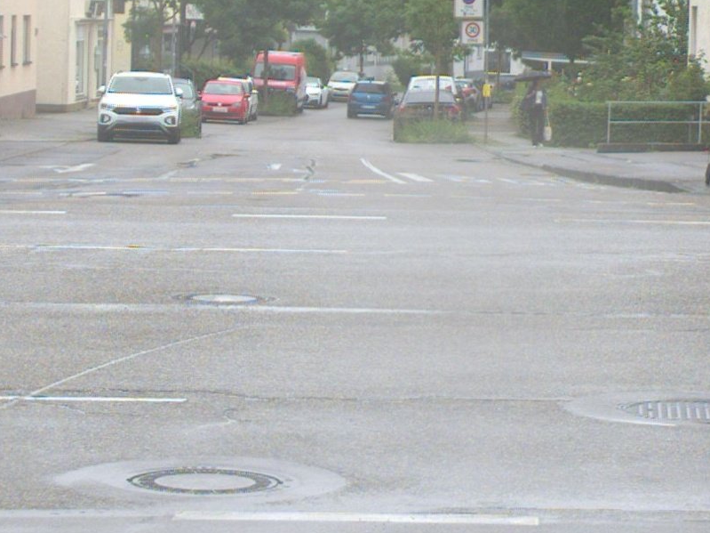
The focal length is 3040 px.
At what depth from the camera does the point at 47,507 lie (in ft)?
42.6

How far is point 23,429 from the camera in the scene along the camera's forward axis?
15.2m

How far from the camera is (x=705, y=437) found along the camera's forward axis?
15126mm

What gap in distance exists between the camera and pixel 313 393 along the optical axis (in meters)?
16.6

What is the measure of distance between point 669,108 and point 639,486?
61.8 m

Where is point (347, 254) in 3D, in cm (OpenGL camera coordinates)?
(-6, 10, -2475)

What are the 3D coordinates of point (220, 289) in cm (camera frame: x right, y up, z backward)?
(-97, -17, -2204)

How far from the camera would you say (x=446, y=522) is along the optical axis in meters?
12.8

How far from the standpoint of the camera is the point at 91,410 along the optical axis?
15.8m

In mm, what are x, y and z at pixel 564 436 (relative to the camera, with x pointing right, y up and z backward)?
(1055, -846, -15299)

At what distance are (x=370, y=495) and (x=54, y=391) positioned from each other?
149 inches

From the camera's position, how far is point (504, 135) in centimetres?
7765

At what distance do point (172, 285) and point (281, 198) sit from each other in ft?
31.1

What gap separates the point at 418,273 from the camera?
76.8ft

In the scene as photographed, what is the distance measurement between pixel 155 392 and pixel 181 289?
5.12 metres

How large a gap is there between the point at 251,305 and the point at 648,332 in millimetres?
2949

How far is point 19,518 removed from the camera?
12.7 m
